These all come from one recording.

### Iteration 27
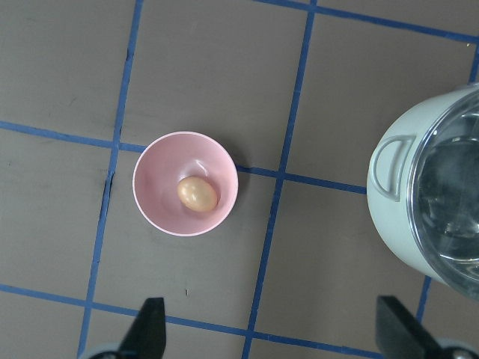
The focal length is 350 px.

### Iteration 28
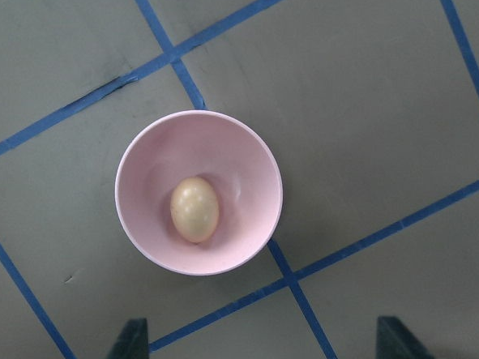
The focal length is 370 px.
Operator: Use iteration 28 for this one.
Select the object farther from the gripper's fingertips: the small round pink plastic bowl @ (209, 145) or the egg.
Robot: The small round pink plastic bowl
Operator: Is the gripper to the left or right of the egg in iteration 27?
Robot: Right
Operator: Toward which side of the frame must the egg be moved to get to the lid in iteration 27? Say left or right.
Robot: Right
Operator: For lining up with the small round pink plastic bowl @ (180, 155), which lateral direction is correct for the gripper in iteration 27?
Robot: Left
